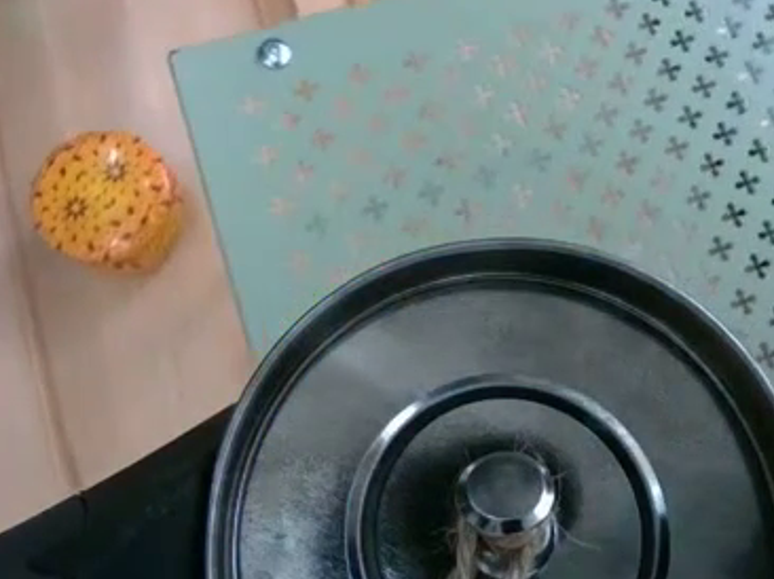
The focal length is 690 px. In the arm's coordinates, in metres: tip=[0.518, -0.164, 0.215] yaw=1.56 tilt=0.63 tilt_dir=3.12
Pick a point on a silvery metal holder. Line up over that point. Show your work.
Silvery metal holder: at (510, 497)
Spot straight below the gripper: (512, 439)
Gap right in the image ≈ -0.003 m
Gap up in the image ≈ -0.010 m
Image right, in the arm's axes = (cos(yaw), sin(yaw)) = (cos(1.56), sin(1.56)) = (0.011, 1.000)
Image up, in the arm's axes = (-sin(yaw), cos(yaw)) = (-1.000, 0.011)
Move = gap right × image right + gap up × image up = -0.003 × (0.011, 1.000) + (-0.010) × (-1.000, 0.011) = (0.010, -0.003) m
New position = tip + move = (0.518, -0.164) + (0.010, -0.003) = (0.528, -0.167) m
Distance to move = √(0.010² + (-0.003)²) = 0.010 m
Lined up before moving (within 0.02 m)? 0.010 < 0.02, so yes
